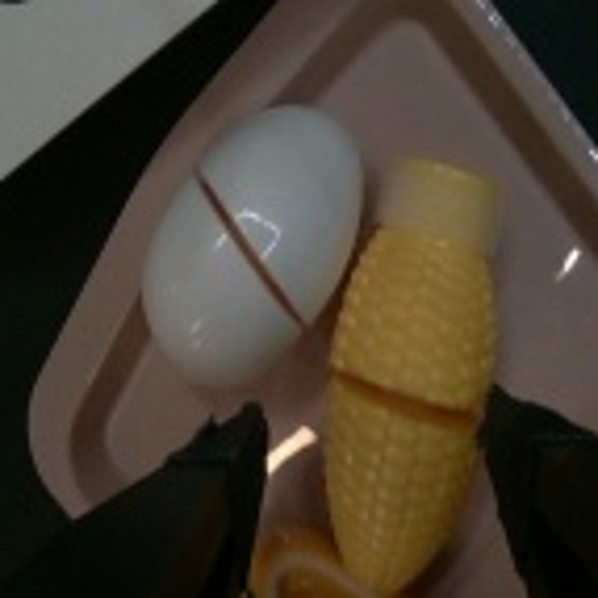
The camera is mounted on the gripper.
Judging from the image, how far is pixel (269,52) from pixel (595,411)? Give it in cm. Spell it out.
Twelve centimetres.
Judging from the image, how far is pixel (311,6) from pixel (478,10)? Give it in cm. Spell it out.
Four centimetres.
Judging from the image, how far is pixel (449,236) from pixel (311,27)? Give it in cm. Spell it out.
Five centimetres.
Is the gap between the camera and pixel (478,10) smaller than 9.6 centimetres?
No.
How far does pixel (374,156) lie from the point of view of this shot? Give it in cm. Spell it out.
Eighteen centimetres.
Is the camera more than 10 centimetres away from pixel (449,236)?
Yes.
